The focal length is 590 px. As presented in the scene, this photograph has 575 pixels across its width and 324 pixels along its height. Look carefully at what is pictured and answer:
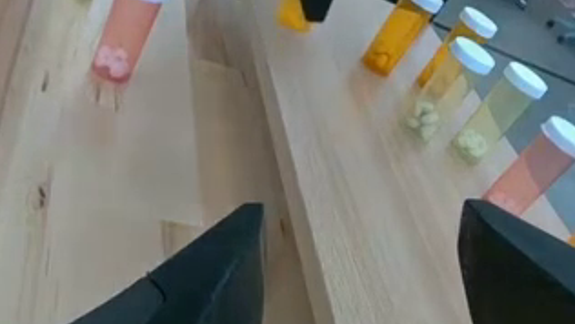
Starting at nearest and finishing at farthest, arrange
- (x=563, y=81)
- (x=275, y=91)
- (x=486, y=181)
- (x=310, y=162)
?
(x=310, y=162) < (x=275, y=91) < (x=486, y=181) < (x=563, y=81)

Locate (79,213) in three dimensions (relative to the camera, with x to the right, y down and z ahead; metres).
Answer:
(-0.089, 0.022, 0.258)

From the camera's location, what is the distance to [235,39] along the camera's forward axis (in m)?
0.438

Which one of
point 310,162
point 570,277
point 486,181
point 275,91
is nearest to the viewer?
point 570,277

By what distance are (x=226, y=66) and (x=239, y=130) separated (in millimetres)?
67

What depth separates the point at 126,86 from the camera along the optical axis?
335mm

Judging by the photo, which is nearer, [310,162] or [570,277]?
[570,277]

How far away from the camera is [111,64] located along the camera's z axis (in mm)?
327

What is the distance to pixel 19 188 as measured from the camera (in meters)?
0.252

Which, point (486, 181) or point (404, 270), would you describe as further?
point (486, 181)

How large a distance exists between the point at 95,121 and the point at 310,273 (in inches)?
5.61

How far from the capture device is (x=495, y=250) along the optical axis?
8.8 centimetres

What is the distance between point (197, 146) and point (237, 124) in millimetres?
41

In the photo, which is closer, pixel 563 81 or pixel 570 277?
pixel 570 277

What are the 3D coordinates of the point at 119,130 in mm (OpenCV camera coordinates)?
(-87, -17, 307)

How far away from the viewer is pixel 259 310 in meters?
0.099

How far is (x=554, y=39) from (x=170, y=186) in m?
4.414

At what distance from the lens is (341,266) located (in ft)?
0.783

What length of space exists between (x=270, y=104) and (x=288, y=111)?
0.044 feet

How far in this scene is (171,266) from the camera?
0.257 ft

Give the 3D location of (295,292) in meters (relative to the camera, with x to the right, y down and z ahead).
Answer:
(0.004, 0.061, 0.282)

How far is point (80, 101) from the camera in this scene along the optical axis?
0.309 metres

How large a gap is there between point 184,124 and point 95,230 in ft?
0.319
